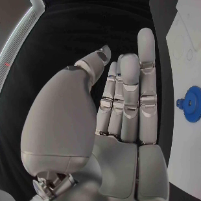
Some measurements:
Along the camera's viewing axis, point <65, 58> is 27.6 inches out.
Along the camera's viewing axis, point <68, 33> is 30.4 inches out.
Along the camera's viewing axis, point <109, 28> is 27.8 inches out.
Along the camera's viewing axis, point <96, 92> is 22.4 inches out.
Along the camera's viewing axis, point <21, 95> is 27.1 inches out.
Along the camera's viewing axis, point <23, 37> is 35.6 inches out.
